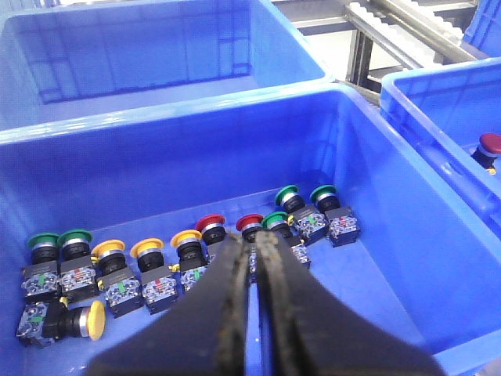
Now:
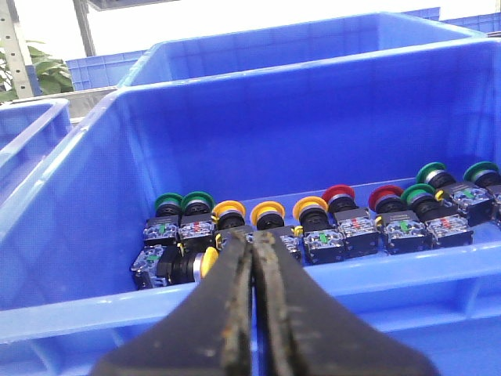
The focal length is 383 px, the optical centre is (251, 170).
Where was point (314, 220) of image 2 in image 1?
[189, 256]
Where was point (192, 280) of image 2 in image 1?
[80, 334]
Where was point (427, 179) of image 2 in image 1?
[283, 202]
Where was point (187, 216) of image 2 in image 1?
[66, 261]
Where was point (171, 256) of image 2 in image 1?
[56, 314]
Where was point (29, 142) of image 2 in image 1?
out of view
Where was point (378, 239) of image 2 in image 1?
hidden
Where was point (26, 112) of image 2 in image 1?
out of view
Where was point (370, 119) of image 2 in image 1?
[238, 152]
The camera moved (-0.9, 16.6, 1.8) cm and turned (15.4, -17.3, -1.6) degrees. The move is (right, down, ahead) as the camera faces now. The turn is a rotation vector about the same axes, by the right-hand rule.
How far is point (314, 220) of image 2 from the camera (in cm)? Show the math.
Same point in image 1: (189, 256)
Lens distortion: small
With the camera's turn undone = (189, 256) rotated by (-15.4, 17.3, 1.6) degrees = (302, 374)
Parallax in y = 374 - 220 = 154 px
Pixels from centre = 374 - 170 = 204 px
Depth = (focal length * move down - pixels from centre * move ahead) / parallax = (383 * 16.6 - 204 * 1.8) / 154 = (6357.8 - 367.2) / 154 = 5990.6 / 154 = 38.9 cm
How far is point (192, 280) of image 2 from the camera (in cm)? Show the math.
Same point in image 1: (80, 334)
Lens distortion: small
With the camera's turn undone = (80, 334) rotated by (-15.4, 17.3, 1.6) degrees = (184, 448)
Parallax in y = 448 - 280 = 168 px
Pixels from centre = 448 - 170 = 278 px
Depth = (focal length * move down - pixels from centre * move ahead) / parallax = (383 * 16.6 - 278 * 1.8) / 168 = (6357.8 - 500.4) / 168 = 5857.4 / 168 = 34.9 cm
